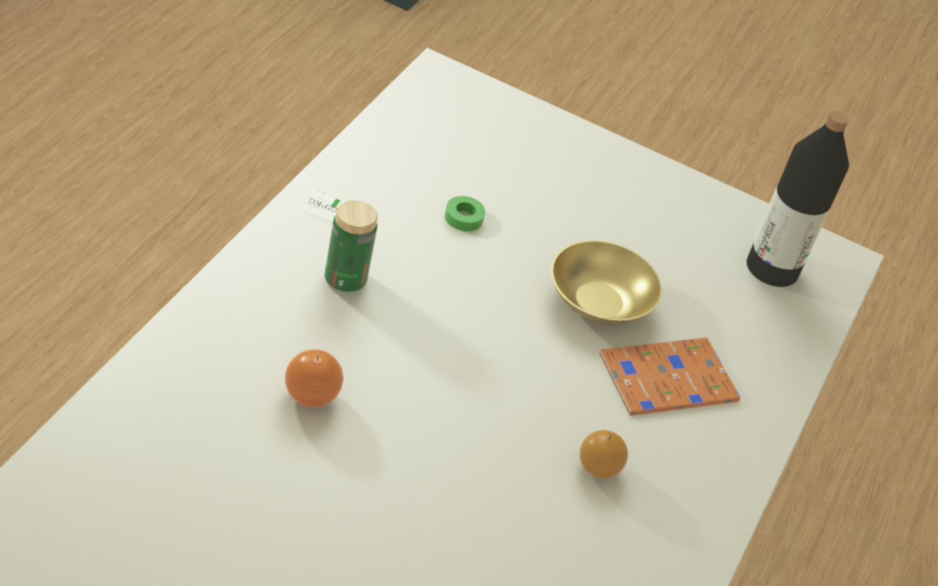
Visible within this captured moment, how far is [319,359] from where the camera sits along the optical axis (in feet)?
6.878

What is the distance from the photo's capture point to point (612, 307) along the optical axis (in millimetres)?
2378

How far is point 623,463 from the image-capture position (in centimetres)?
210.7

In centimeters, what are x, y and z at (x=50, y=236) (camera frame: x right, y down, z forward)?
(-94.6, -12.8, 352.6)

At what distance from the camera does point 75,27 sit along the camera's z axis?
4086 millimetres

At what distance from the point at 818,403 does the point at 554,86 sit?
3.989ft

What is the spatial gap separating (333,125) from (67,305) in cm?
92.3

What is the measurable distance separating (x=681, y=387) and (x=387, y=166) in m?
0.612

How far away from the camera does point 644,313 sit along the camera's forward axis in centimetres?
233.7

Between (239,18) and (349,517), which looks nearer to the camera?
(349,517)

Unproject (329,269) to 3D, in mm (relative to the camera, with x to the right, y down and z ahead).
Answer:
(-204, -34, 2282)

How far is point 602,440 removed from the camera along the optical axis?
6.902 feet

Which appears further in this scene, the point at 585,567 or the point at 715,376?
the point at 715,376

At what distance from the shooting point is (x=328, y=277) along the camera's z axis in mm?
2291

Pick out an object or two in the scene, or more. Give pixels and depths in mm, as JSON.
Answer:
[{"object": "jar", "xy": [351, 246], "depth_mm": 2231}]

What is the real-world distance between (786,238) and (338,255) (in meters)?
0.702

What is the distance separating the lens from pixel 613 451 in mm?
2097

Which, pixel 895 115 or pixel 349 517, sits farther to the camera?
pixel 895 115
